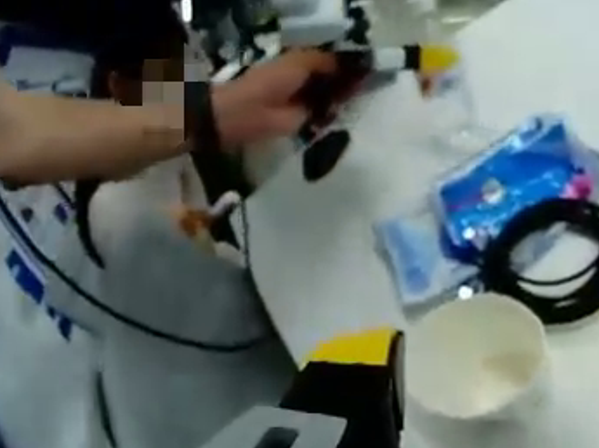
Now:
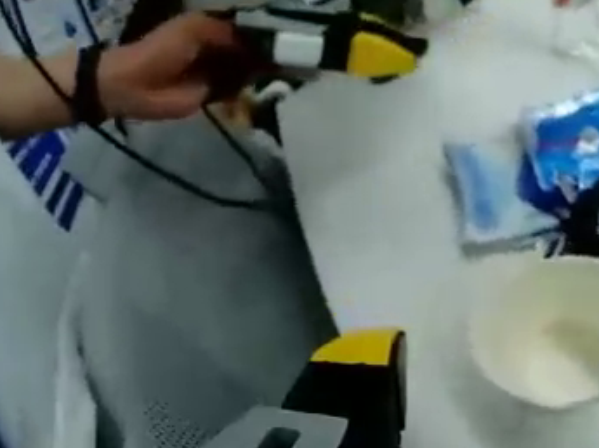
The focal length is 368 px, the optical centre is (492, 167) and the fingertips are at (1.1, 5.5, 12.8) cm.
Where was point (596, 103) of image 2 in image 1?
[491, 157]
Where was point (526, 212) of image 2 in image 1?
[451, 268]
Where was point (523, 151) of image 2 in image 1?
[437, 216]
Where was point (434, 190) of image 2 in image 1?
[374, 267]
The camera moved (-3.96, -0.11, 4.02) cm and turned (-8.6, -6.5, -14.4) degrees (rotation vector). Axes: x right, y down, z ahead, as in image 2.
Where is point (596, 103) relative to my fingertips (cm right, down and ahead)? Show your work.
Same point in image 1: (491, 157)
Lens distortion: small
Corrected for the turn = (491, 157) rotated by (8.6, 6.5, 14.4) degrees = (542, 107)
Shift in x = 542 - 596 = -54 px
Pixels from centre = 542 - 492 = 50 px
Depth = (focal length * move right - pixels from centre * move ahead) / shift = (368 * (-3.96) - 50 * 4.02) / (-54) = (-1457.28 - 201) / (-54) = -1658.28 / (-54) = 30.7 cm
Right of the camera: about 9.0 cm
Down from the camera: about -5.6 cm
From the fingertips = (right, down, depth) - fingertips = (9.0, -5.6, 30.7) - (1.1, 5.5, 12.8) = (7.9, -11.1, 17.9) cm
Between the fingers? no
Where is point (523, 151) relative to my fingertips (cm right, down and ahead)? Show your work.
Same point in image 1: (437, 216)
Lens distortion: small
Corrected for the turn = (437, 216) rotated by (8.6, 6.5, 14.4) degrees = (476, 151)
Shift in x = 476 - 523 = -47 px
Pixels from centre = 476 - 492 = -16 px
Depth = (focal length * move right - pixels from centre * move ahead) / shift = (368 * (-3.96) - (-16) * 4.02) / (-47) = (-1457.28 - (-64.32)) / (-47) = -1392.96 / (-47) = 29.6 cm
Right of the camera = (x - centre x) * depth / focal length = (523 - 492) * 29.6 / 368 = 2.5 cm
Down from the camera = (y - centre y) * depth / focal length = (151 - 167) * 29.6 / 368 = -1.3 cm
From the fingertips = (right, down, depth) - fingertips = (2.5, -1.3, 29.6) - (1.1, 5.5, 12.8) = (1.4, -6.8, 16.8) cm
Between the fingers? no
